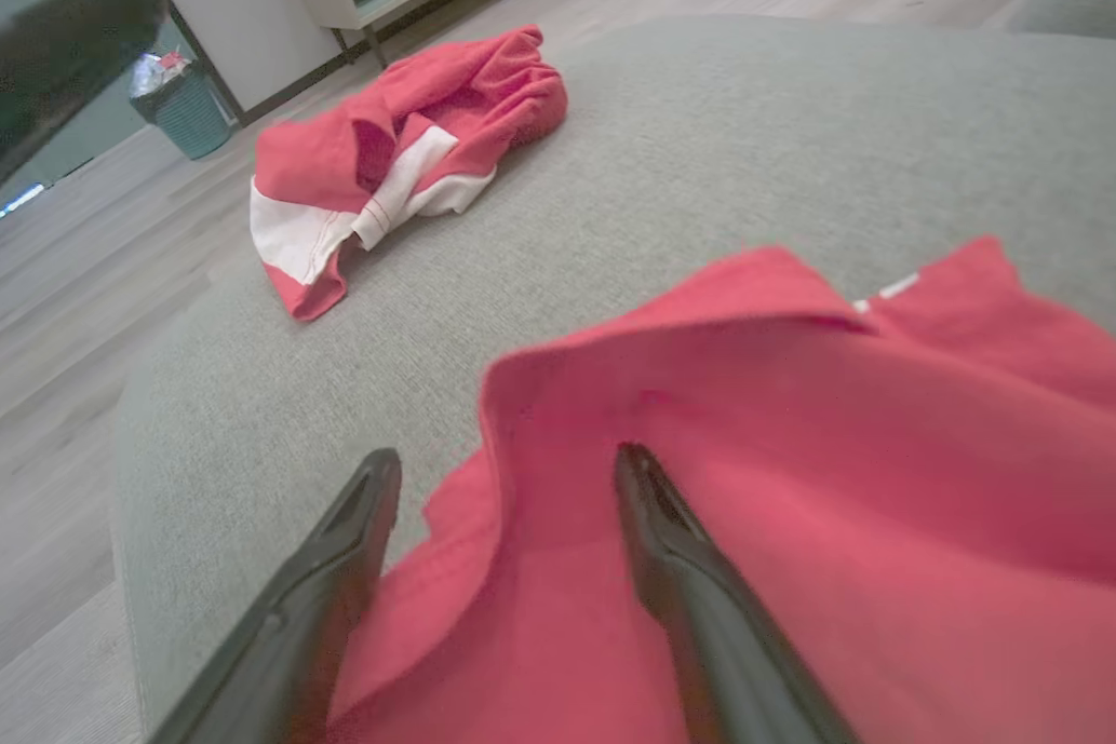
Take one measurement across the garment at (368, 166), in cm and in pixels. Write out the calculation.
Real span ≈ 18.9 cm
Edge pixels: (257, 247), (540, 42)
Apparent span = √((540 - 257)² + (247 - 42)²) = 349 px
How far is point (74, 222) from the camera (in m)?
1.952
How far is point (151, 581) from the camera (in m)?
0.216
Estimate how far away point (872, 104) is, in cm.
20.8
